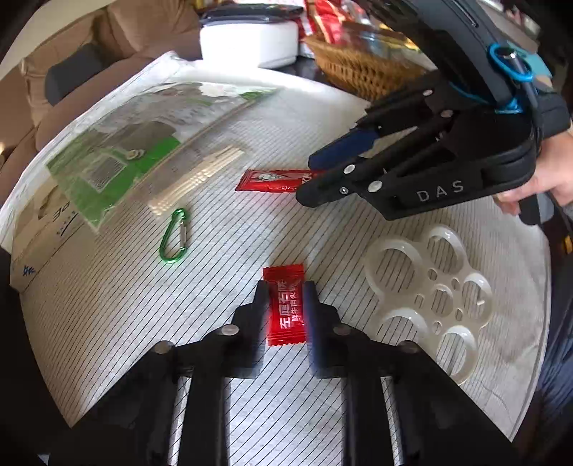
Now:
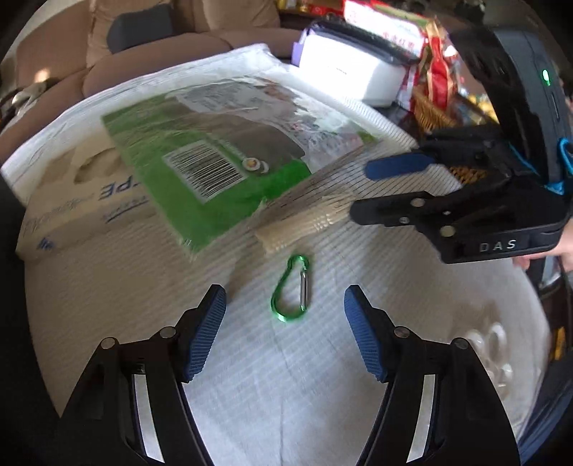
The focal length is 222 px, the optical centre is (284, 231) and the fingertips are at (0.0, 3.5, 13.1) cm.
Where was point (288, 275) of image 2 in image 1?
[172, 227]
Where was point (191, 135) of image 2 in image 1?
[98, 152]
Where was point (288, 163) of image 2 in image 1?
[160, 142]
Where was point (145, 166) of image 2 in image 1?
[72, 186]
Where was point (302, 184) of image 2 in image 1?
[176, 153]
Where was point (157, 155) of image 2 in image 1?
[77, 175]
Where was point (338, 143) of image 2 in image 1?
[213, 110]
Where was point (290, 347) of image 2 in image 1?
[176, 284]
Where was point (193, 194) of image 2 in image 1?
[94, 190]
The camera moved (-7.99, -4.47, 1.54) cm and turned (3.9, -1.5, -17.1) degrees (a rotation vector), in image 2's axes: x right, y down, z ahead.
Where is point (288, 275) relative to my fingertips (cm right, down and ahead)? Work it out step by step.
Same point in image 1: (172, 227)
Lens distortion: too large to triangulate
Estimated depth ~ 13.9 cm
Right of the camera = (x - centre x) * depth / focal length = (288 - 284) * 13.9 / 222 = 0.3 cm
Down from the camera = (y - centre y) * depth / focal length = (275 - 231) * 13.9 / 222 = 2.8 cm
From the fingertips = (right, down, depth) - fingertips = (0.3, 2.8, 13.9) - (0.0, 3.5, 13.1) = (0.3, -0.7, 0.8) cm
Between the fingers? maybe
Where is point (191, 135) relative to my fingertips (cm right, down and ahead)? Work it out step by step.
Same point in image 1: (98, 152)
Lens distortion: too large to triangulate
Estimated depth ~ 14.8 cm
Right of the camera ~ -7.1 cm
Down from the camera ~ -7.4 cm
From the fingertips = (right, down, depth) - fingertips = (-7.1, -7.4, 14.8) - (0.0, 3.5, 13.1) = (-7.1, -10.9, 1.7) cm
Between the fingers? no
